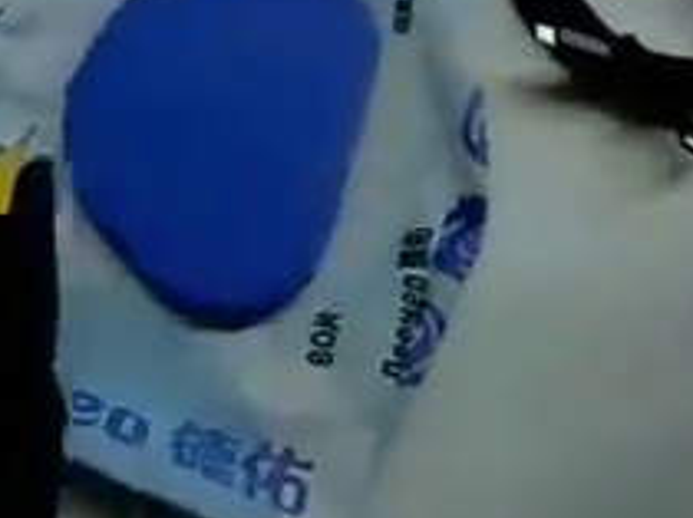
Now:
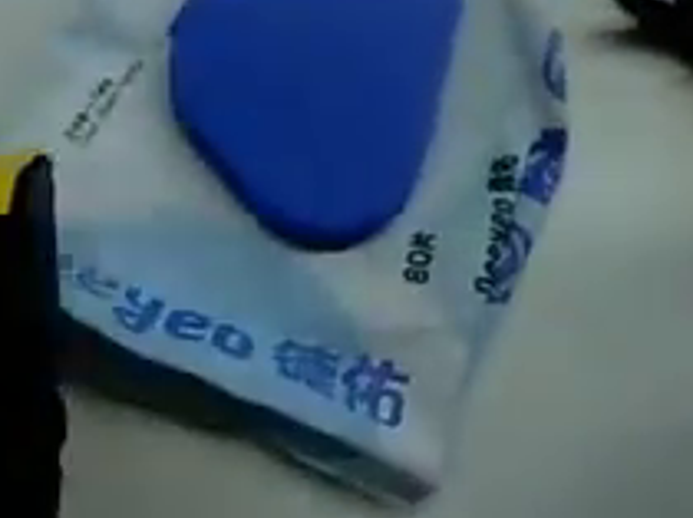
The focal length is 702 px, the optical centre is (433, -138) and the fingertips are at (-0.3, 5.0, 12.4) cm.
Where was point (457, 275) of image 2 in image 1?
[363, 358]
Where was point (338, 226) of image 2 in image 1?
[240, 301]
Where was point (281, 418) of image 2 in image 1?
[175, 509]
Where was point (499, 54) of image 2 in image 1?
[417, 111]
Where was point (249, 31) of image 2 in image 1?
[149, 92]
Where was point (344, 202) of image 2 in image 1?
[246, 277]
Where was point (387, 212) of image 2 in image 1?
[292, 287]
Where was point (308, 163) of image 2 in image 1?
[208, 236]
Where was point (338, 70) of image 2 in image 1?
[239, 136]
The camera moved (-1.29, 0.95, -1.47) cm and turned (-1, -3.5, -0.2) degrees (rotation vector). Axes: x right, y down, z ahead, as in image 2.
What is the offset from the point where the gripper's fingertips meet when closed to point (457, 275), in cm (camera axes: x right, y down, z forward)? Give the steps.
Match in image 1: (363, 358)
Lens distortion: too large to triangulate
Depth by eye ~ 13.6 cm
Right of the camera ~ 0.5 cm
Down from the camera ~ 9.1 cm
From the fingertips = (right, down, depth) - fingertips = (0.5, 9.1, 13.6) - (-0.3, 5.0, 12.4) = (0.8, 4.1, 1.2) cm
Between the fingers? no
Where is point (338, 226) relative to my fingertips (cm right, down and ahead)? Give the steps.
Match in image 1: (240, 301)
Lens distortion: too large to triangulate
Depth by eye ~ 13.9 cm
Right of the camera ~ -2.1 cm
Down from the camera ~ 8.0 cm
From the fingertips = (right, down, depth) - fingertips = (-2.1, 8.0, 13.9) - (-0.3, 5.0, 12.4) = (-1.8, 3.0, 1.5) cm
Between the fingers? no
